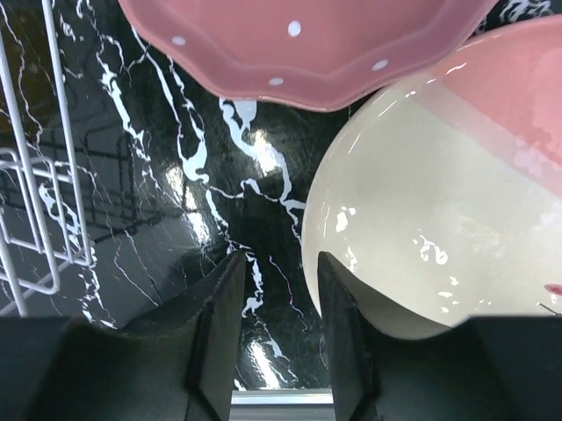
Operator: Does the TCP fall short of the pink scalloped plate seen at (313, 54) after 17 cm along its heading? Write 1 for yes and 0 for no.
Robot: 0
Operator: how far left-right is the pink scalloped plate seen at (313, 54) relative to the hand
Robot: Right: 1.5 cm
